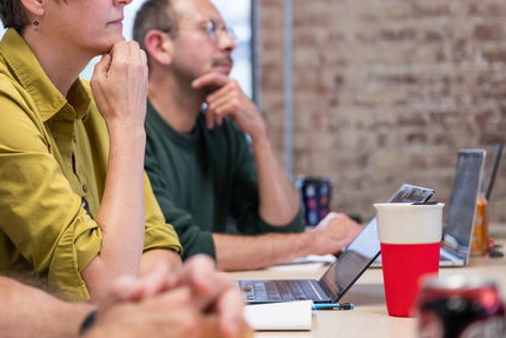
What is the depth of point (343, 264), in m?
1.669
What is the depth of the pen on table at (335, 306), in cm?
152.8
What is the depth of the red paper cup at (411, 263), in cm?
143.1
